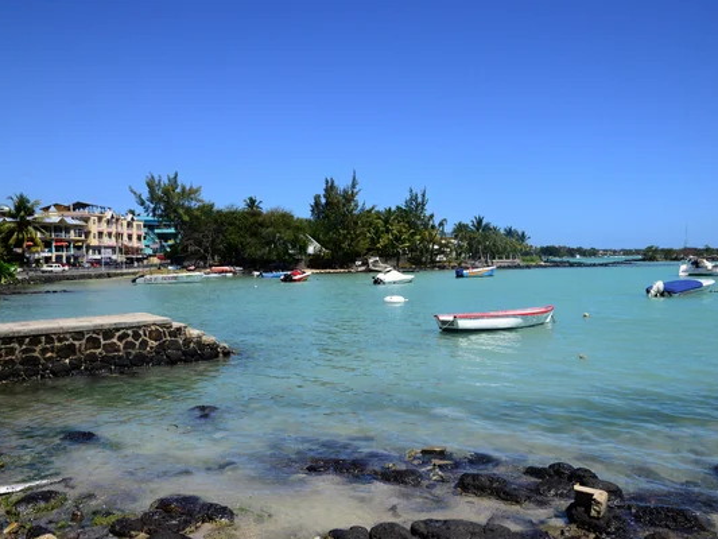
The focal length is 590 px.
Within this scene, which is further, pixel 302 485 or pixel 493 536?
pixel 302 485

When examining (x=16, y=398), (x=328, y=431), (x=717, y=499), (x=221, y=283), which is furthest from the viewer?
(x=221, y=283)

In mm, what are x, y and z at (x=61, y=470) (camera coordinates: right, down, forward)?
(-4450, 3014, 8920)

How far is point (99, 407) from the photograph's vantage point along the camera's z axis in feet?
41.9

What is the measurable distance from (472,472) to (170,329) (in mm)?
11568

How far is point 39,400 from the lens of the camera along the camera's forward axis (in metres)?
13.2

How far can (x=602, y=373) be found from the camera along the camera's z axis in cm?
1662

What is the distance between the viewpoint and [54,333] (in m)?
15.6

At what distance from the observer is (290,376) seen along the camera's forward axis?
1659cm

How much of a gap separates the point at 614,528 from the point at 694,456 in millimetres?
3715

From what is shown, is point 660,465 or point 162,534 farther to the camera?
point 660,465

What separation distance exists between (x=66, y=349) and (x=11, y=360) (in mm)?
1265

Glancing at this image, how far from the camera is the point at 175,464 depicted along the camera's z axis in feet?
30.3

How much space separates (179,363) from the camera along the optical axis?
57.2ft

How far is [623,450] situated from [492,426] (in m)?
2.38

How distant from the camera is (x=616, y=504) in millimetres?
7441

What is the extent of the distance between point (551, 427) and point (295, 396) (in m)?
5.91

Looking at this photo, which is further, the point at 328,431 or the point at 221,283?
the point at 221,283

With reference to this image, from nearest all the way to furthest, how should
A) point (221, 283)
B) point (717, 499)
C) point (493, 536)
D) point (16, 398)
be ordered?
point (493, 536) < point (717, 499) < point (16, 398) < point (221, 283)

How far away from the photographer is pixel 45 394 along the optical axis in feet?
45.5

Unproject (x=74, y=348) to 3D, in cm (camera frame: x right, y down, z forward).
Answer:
(-756, 210, 1586)

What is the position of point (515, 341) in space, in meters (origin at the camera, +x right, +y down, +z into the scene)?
(6.34, 2.92, 23.76)

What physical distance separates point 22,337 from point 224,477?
30.6ft
